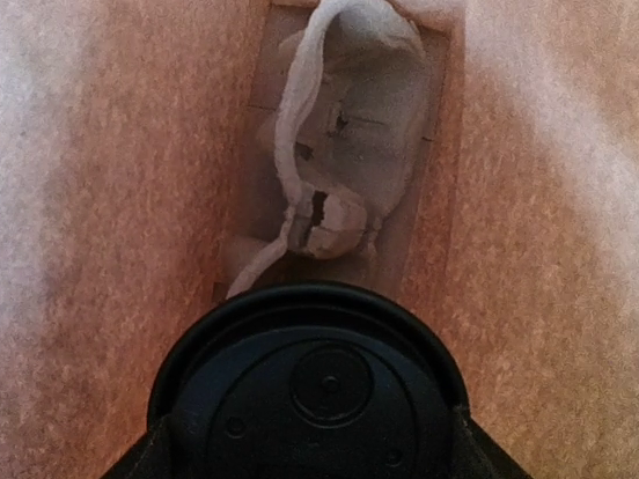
How far is the surface at (337, 425) to the surface at (67, 282)? Give it in inches.
=> 2.7
From the camera, how far is the surface at (63, 466)? Give it in inches.
=> 3.0
What is the true 3D distance from the surface at (65, 286) to the surface at (345, 374)? Give it in inches.
=> 2.6
What is the depth value of the surface at (345, 374)? Give it in inches.
=> 3.4
Estimate how far from the lens the surface at (206, 403) is. Give it in inches.
=> 3.2
Find which of the surface at (380, 248) and the surface at (67, 282) lies farther from the camera.
=> surface at (380, 248)
The surface at (337, 425) — depth? Give it in inches.
=> 3.3
What's the straight distance from the surface at (206, 403) over to the surface at (63, 466)? Give it in inches.
=> 1.8
